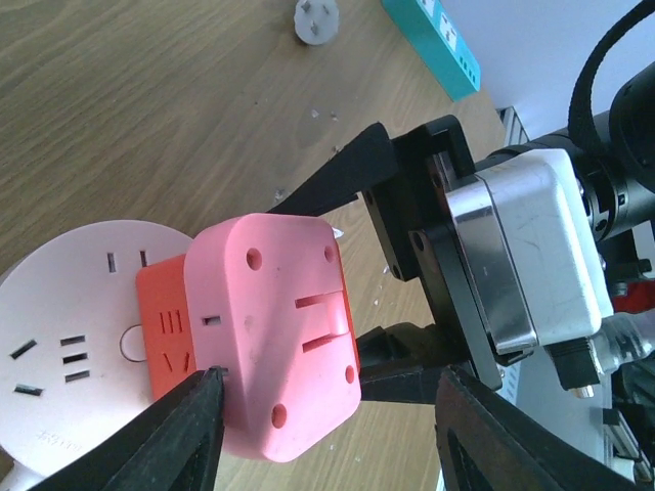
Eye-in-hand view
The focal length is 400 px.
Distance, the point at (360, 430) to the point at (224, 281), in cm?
22.1
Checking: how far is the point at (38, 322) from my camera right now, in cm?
13.6
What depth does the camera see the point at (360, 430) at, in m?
0.280
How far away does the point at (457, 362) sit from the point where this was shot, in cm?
15.4
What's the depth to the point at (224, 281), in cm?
10.0
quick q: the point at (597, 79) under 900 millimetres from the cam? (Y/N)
Y
